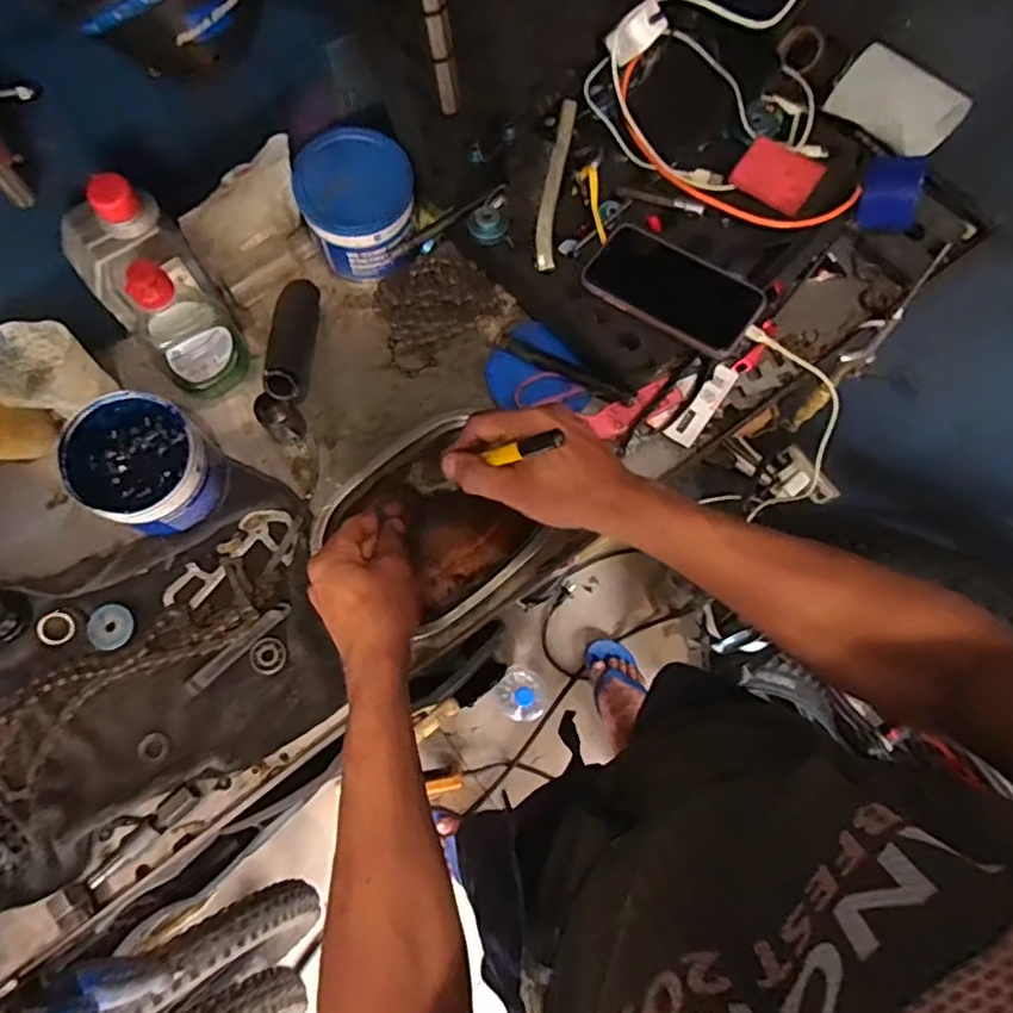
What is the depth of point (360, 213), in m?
0.585
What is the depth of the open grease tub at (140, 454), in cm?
56.3
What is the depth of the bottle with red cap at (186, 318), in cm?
56.8
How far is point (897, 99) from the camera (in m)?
0.615
